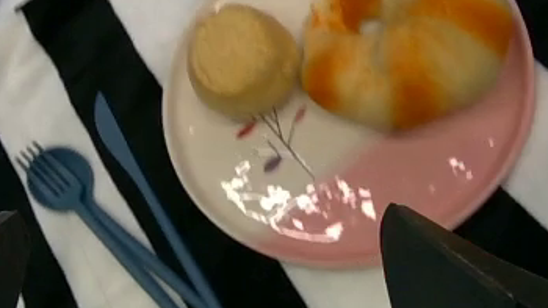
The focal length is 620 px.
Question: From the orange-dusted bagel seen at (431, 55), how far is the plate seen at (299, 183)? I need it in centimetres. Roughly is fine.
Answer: Approximately 10 cm

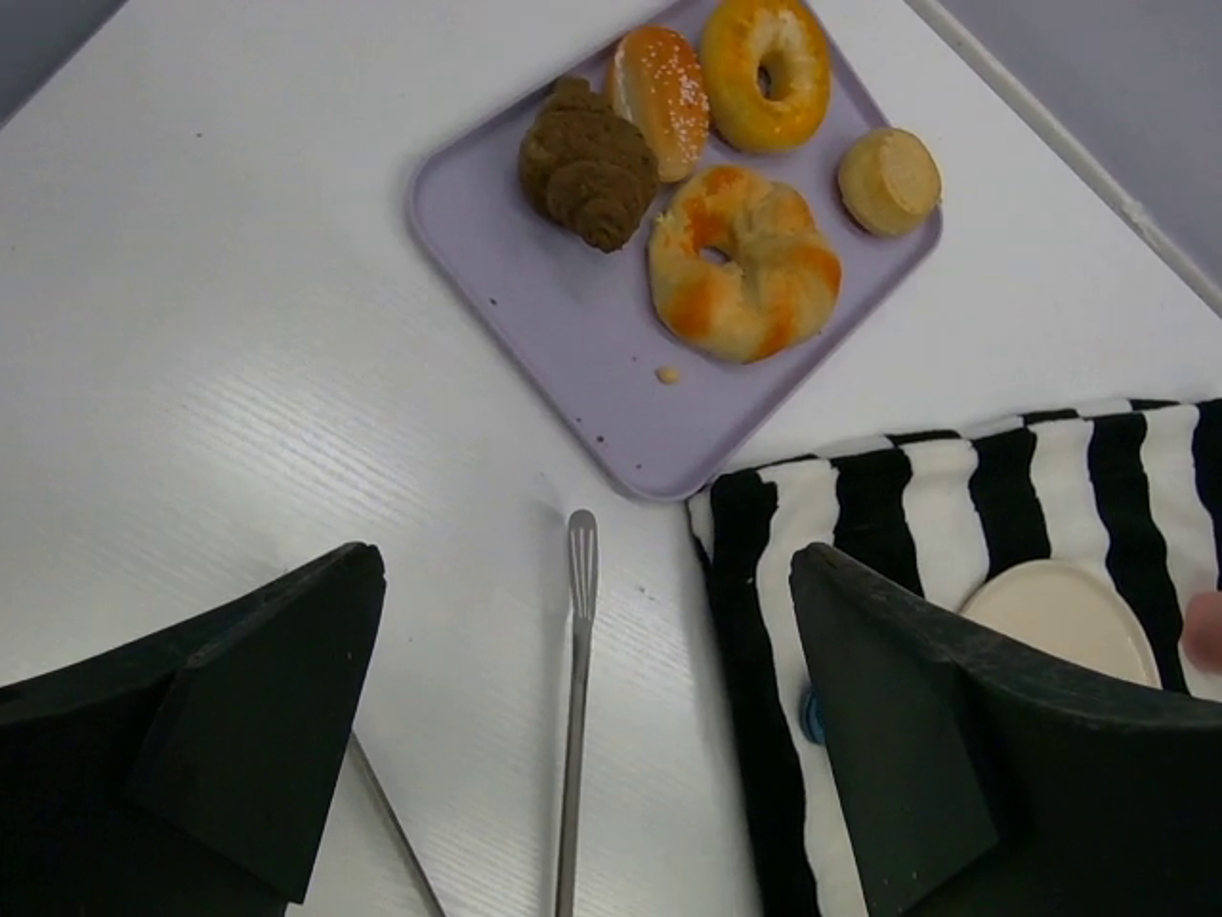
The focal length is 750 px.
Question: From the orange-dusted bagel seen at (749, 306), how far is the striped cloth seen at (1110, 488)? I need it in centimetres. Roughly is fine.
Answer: Approximately 33 cm

